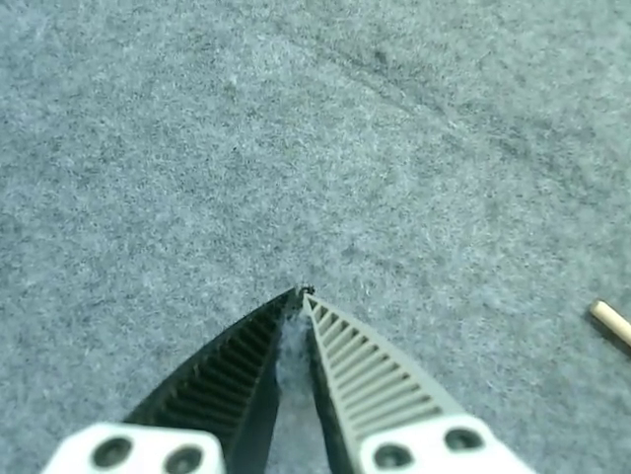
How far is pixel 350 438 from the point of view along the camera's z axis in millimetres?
81

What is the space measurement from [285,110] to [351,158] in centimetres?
3.3

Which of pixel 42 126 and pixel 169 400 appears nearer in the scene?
pixel 169 400

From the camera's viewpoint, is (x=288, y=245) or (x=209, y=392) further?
(x=288, y=245)

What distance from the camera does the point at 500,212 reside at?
166 mm

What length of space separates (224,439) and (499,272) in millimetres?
119

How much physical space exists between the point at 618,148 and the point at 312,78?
0.393ft

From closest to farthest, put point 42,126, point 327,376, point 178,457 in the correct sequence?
point 178,457
point 327,376
point 42,126

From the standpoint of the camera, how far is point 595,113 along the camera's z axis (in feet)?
0.557

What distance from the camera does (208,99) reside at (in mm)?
180

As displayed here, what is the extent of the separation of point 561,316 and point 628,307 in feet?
0.078

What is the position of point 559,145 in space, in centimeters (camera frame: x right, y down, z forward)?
(9.2, -3.4, 16.9)

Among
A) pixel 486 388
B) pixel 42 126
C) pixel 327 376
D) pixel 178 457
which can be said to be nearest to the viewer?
pixel 178 457

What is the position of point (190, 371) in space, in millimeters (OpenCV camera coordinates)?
(-27, 29, 96)

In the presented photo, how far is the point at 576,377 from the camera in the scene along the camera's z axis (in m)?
0.155

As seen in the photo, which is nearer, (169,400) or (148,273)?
(169,400)

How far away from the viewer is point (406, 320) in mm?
160

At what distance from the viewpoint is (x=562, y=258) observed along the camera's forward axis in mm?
162

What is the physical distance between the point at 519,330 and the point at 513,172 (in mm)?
58

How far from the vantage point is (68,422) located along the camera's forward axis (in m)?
0.162

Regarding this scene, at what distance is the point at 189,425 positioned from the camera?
0.083m

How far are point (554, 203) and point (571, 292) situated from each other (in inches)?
1.29

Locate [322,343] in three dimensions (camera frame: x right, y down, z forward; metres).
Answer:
(0.002, 0.027, 0.112)
